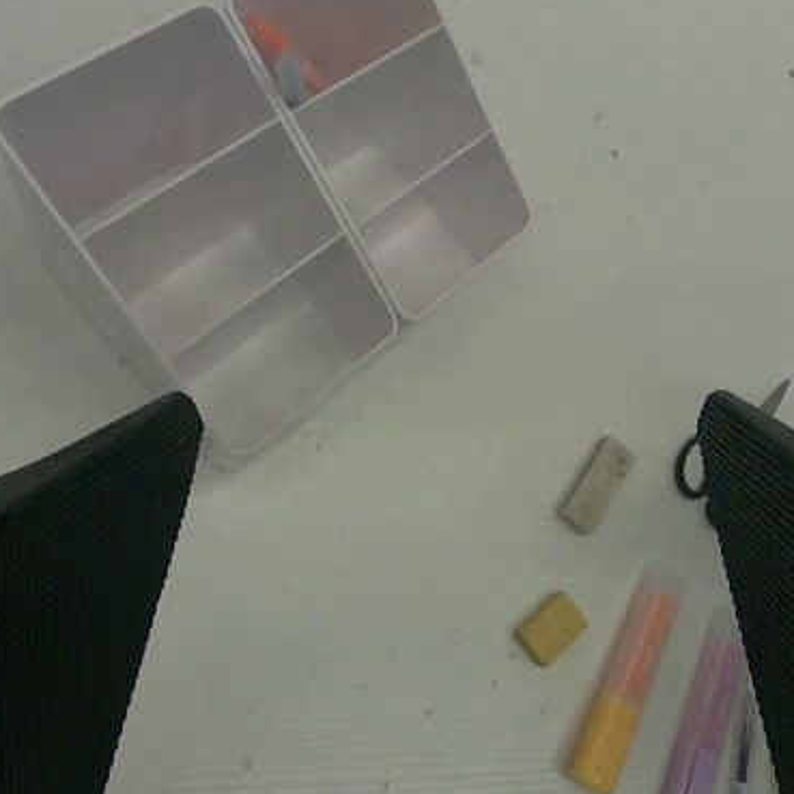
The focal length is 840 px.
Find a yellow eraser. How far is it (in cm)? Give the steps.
Position in the image: (554, 627)
Edge pixels: (526, 653), (573, 605)
Span in the image = √((573 − 526)² + (653 − 605)²) = 67 px
True span ≈ 3.4 cm
Distance from the camera = focal length × true span / span in the image = 840 × 3.4 / 67 = 42.6 cm
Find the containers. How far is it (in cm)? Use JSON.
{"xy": [97, 67], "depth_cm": 30.4}
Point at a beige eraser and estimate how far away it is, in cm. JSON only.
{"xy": [599, 485], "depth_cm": 46.5}
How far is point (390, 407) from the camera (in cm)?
44.3
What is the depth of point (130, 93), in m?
0.334
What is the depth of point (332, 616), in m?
0.401
